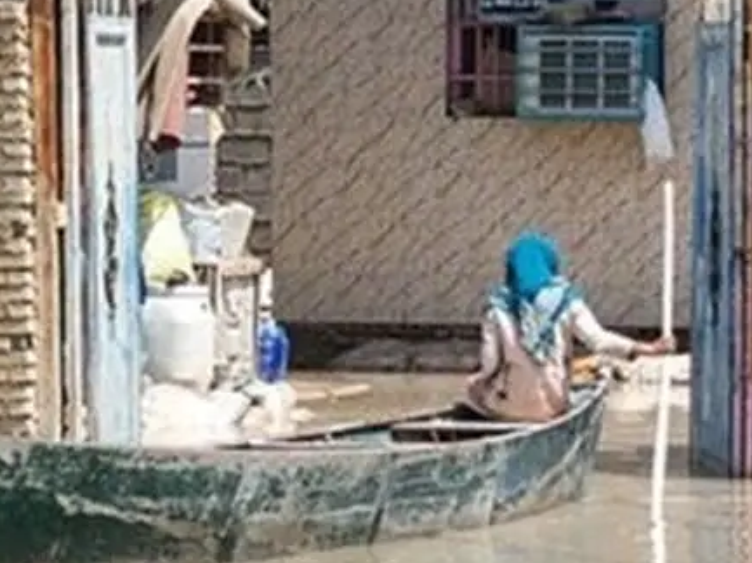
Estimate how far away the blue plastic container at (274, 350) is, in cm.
2101.6
